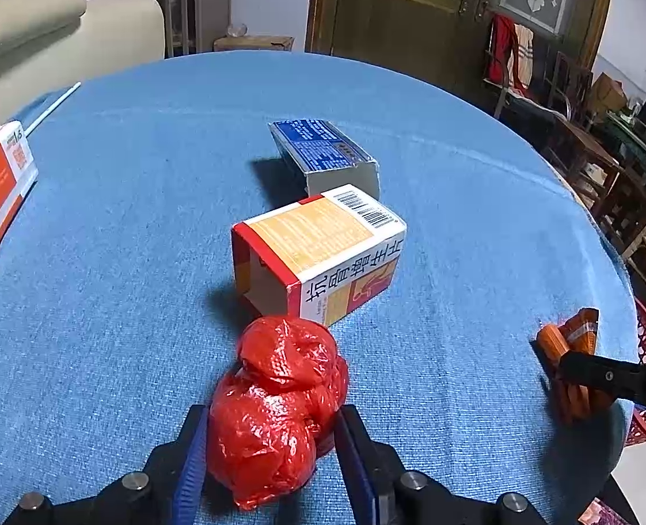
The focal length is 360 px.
Compare the depth of the table @ (132,250) and point (365,169); which is closer to the camera?
The table @ (132,250).
At what distance from the camera does point (339,377) appear?
124 millimetres.
Distance from point (298,350) to the table @ (132,250)?
131 millimetres.
Say which is more distant from the camera: point (298,350) or point (223,31).
Point (223,31).
distance camera point (459,281)
224 millimetres.
